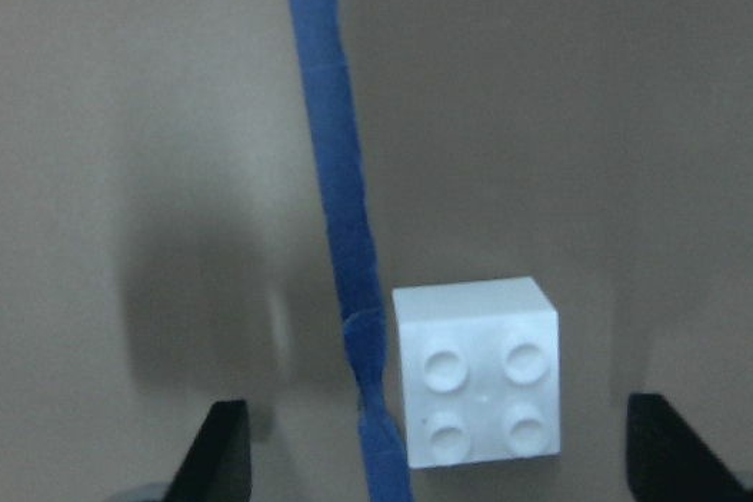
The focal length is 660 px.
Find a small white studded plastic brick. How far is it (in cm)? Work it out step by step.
Pixel: (479, 341)
Edge pixels: (473, 284), (489, 459)
Span in the image = √((489 - 473)² + (459 - 284)²) = 176 px
True span ≈ 3.7 cm
Depth = focal length × true span / span in the image = 660 × 3.7 / 176 = 13.9 cm
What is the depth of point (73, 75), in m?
0.14
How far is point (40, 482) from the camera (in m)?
0.16
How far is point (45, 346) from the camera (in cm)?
15.2
